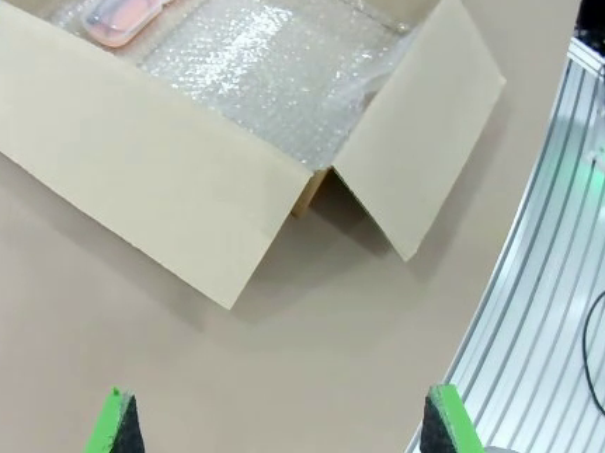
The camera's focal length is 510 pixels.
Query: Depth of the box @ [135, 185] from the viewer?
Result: approximately 15.5 in
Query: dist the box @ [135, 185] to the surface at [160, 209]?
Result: approximately 1.1 in
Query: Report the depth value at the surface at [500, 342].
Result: approximately 24.0 in
